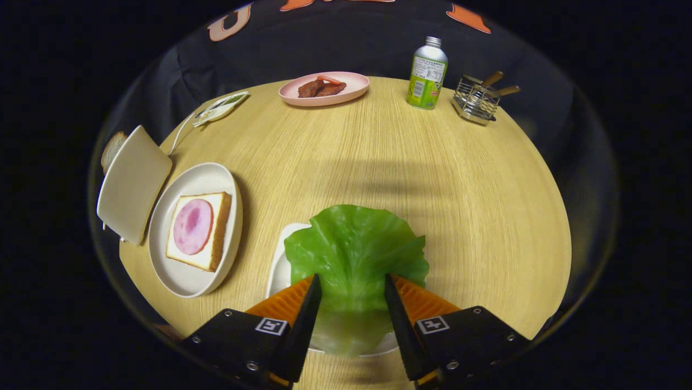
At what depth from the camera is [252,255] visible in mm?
176

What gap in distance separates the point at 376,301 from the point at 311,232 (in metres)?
0.090

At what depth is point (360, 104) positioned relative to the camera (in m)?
0.321

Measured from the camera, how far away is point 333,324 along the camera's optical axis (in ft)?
0.364

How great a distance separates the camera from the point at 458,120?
288mm

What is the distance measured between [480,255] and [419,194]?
0.381ft

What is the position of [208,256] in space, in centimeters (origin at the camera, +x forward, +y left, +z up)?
(14.2, 14.9, -7.2)

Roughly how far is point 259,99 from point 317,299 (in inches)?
20.67

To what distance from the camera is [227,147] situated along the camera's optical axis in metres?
0.286

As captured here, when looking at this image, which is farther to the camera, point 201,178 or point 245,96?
point 245,96

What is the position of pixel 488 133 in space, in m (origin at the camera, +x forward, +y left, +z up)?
(0.268, -0.289, 0.151)

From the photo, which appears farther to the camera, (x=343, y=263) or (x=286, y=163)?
(x=286, y=163)

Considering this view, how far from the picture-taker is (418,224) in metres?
0.185

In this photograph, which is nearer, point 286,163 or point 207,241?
point 207,241

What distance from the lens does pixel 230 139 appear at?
0.300m

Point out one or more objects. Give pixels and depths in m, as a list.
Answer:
- leafy greens (354, 257): 0.141 m
- bread (200, 229): 0.155 m

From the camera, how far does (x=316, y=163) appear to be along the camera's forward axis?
24.0 centimetres

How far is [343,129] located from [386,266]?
0.237m
